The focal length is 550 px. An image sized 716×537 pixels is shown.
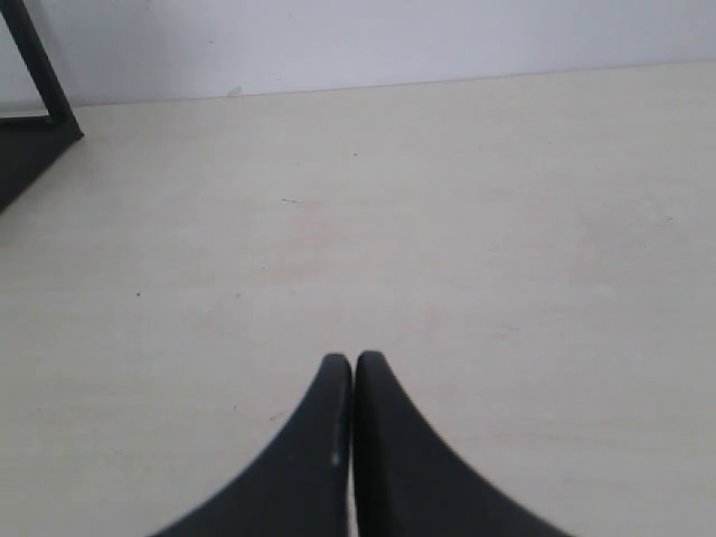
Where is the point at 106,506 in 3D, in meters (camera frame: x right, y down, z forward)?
(-0.125, 0.131, 0.279)

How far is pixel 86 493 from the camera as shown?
0.286m

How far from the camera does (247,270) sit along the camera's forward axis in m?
0.415

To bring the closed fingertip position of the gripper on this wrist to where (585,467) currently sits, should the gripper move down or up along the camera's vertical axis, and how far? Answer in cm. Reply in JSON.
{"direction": "down", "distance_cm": 7.5}

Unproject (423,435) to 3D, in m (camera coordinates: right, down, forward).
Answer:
(0.010, 0.028, 0.083)

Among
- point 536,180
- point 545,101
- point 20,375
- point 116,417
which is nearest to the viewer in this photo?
point 116,417

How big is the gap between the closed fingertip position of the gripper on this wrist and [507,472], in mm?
184

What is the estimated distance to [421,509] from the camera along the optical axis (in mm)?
63

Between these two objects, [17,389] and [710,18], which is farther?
[710,18]

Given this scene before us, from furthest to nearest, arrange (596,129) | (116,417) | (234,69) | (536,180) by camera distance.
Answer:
(234,69) → (596,129) → (536,180) → (116,417)

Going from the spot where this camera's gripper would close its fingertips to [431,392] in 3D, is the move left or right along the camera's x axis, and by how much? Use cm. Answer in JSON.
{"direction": "right", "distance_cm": 4.3}

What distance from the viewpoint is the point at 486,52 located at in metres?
0.630

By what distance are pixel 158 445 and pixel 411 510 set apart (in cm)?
27.8

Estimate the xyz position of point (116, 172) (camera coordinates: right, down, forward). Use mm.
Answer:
(-243, -74, 563)

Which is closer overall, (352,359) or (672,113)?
(352,359)

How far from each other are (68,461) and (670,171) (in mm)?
475

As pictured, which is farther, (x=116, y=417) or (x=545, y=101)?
(x=545, y=101)

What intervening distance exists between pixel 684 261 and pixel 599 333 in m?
0.094

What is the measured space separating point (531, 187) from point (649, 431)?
0.230 metres

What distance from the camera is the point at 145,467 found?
0.294 m

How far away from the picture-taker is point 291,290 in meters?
0.392

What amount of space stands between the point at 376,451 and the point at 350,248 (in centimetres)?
34.3

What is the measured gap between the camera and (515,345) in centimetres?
33.0

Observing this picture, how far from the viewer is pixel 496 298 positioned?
363 millimetres

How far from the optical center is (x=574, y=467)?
0.268 metres

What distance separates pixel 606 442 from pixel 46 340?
353 millimetres

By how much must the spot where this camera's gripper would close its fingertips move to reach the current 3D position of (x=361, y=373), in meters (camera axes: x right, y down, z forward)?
(0.002, -0.008, -0.015)
